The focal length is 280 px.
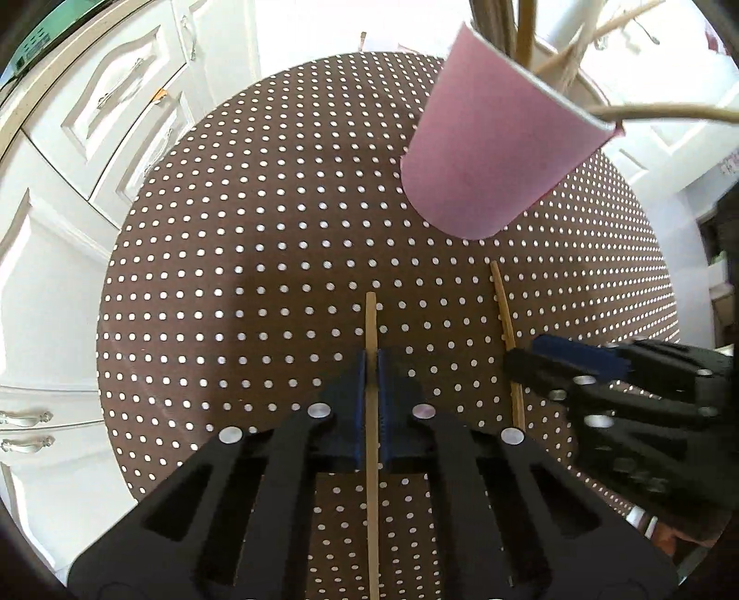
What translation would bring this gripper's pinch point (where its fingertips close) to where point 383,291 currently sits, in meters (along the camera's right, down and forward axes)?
(0.006, -0.032, 0.009)

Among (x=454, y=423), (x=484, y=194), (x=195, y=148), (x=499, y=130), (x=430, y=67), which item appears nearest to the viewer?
(x=454, y=423)

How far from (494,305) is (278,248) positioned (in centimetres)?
11.9

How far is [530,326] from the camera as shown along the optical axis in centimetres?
14.8

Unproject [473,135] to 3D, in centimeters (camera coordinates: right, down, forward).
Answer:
(4.3, -6.3, 10.2)

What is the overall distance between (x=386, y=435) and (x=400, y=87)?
0.237 metres

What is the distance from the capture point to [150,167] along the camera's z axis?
0.429m

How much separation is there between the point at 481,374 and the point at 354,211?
0.360ft

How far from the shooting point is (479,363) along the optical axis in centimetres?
13.7

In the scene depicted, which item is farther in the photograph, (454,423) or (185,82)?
(185,82)

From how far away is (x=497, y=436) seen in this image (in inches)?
2.48

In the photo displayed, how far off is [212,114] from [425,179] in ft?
0.531

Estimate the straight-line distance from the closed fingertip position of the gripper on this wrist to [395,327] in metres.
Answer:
0.019

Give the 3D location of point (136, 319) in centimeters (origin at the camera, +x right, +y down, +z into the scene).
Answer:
(-12.5, 1.8, 11.3)

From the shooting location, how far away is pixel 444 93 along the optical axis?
0.341 ft

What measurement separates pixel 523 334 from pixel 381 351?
88mm

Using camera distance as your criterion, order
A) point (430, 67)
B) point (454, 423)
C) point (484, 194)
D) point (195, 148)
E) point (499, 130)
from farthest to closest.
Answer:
point (430, 67) → point (195, 148) → point (484, 194) → point (499, 130) → point (454, 423)

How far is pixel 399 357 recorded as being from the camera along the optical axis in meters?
0.132

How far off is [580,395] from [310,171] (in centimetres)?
17.3

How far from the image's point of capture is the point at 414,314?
0.139m

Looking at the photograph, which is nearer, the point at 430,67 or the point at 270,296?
the point at 270,296

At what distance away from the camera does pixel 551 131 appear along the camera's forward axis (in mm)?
79

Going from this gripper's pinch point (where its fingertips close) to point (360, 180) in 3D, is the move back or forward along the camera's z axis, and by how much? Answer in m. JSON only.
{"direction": "forward", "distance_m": 0.026}

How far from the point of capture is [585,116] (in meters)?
0.066

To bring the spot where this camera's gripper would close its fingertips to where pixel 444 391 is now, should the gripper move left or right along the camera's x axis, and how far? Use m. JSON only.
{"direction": "right", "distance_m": 0.036}

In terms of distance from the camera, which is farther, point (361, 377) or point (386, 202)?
point (386, 202)

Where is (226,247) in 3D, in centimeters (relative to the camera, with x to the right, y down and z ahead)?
(-7.5, -2.0, 13.3)
